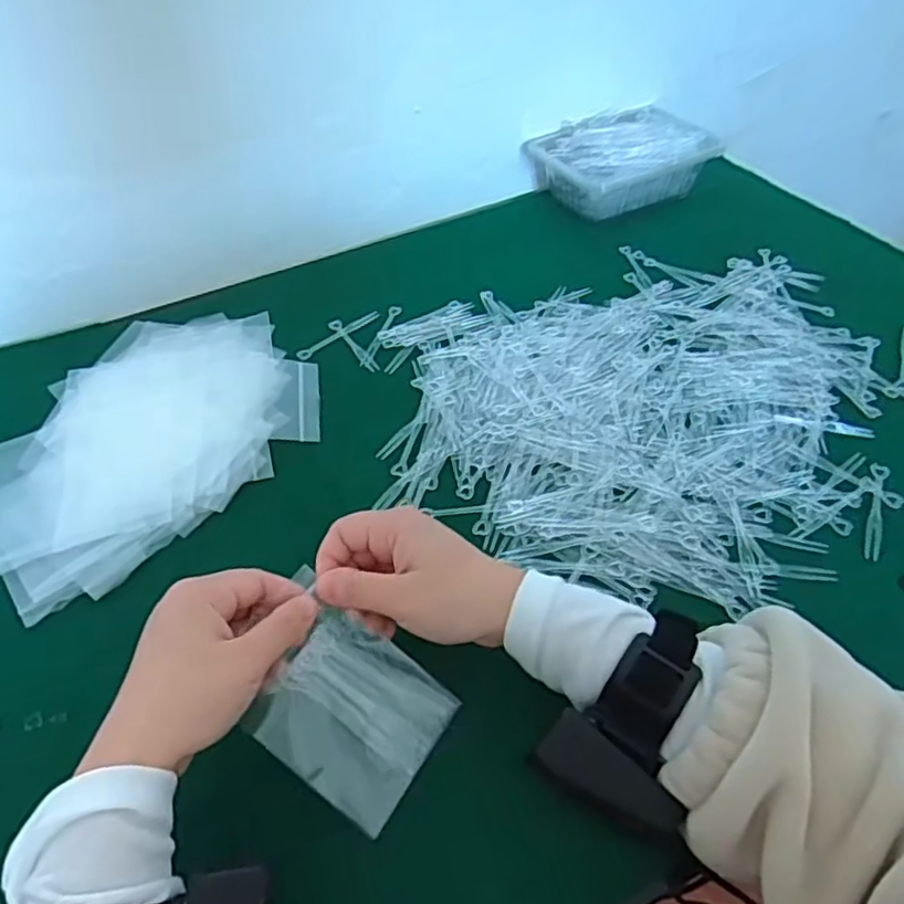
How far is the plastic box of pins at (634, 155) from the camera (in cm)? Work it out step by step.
Opposite edges: (540, 186), (714, 135)
Physical span ≈ 19.5 cm
Span in pixels = √((714 − 540)² + (186 − 135)²) = 181 px
Focal length ≈ 720 px
Distance = focal length × physical span ÷ span in pixels = 720 × 19.5 ÷ 181 = 77.6 cm
